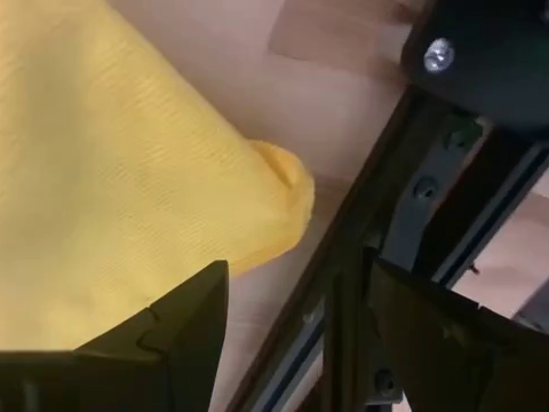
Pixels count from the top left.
Exercise: find the lateral displacement from the fingertips to the yellow towel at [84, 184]. In centimetres, please. Answer: 7 to the left
Camera-to-yellow towel range in centimetres? Number only. Answer: 13
